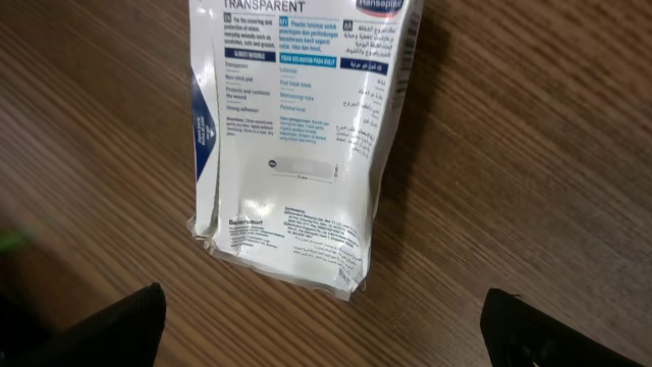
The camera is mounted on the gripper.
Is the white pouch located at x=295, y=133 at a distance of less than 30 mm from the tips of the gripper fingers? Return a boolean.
false
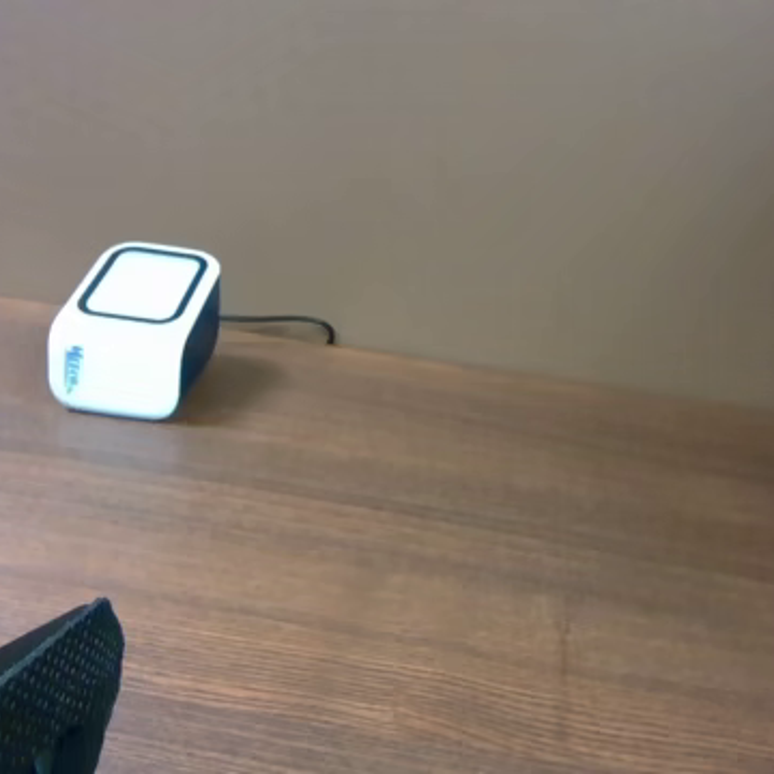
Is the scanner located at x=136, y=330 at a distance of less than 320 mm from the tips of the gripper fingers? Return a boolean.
false
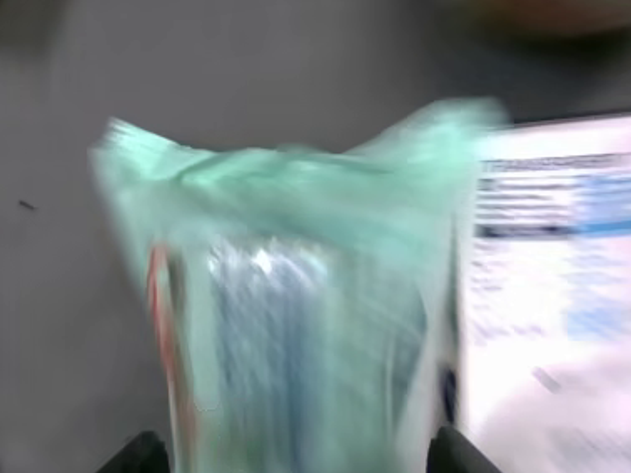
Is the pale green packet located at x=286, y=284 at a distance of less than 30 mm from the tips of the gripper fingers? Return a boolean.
false
